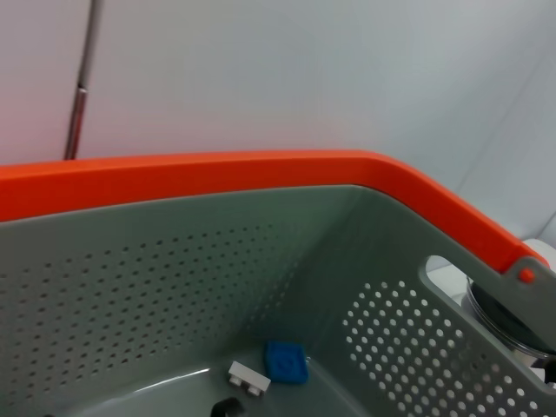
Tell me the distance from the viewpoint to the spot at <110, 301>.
30.4 centimeters
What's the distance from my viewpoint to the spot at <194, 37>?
25.7 centimeters
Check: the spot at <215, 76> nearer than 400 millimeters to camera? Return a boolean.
true
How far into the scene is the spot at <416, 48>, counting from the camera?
36.1 centimeters
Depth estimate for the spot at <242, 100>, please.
30.1 centimeters
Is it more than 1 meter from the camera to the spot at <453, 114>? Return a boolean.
false
